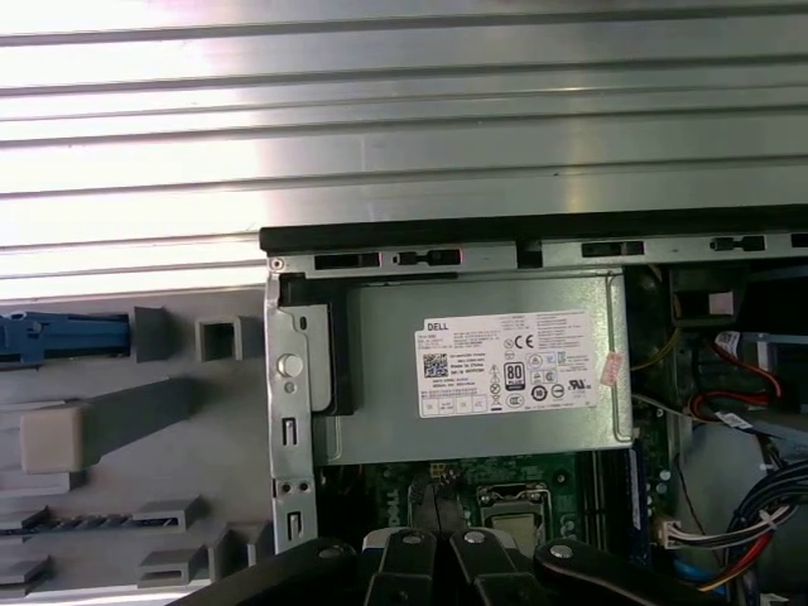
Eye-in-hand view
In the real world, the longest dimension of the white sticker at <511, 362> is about 3.0 inches.
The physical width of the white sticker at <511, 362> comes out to 1.7 inches.
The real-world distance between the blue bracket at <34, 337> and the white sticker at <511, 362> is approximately 9.0 inches.
